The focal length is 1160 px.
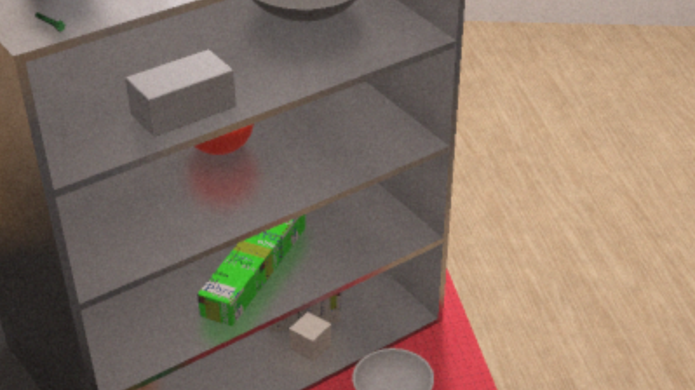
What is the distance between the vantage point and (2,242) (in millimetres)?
1263

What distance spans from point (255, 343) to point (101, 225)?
320 millimetres

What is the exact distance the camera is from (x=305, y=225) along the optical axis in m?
1.424

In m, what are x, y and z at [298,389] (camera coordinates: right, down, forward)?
(-0.059, 0.235, 1.402)

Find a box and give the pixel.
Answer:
[246, 272]

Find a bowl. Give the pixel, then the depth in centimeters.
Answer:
(392, 378), 142.0 centimeters

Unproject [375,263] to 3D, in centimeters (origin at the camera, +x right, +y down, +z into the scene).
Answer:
(3.3, 8.2, 137.6)

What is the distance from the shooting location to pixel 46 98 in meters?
1.153

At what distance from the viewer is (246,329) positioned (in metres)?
1.289

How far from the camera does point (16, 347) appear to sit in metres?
1.434

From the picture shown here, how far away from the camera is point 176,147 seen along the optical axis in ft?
3.595

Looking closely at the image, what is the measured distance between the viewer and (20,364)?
1453mm

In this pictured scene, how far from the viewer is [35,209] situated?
1.086 m
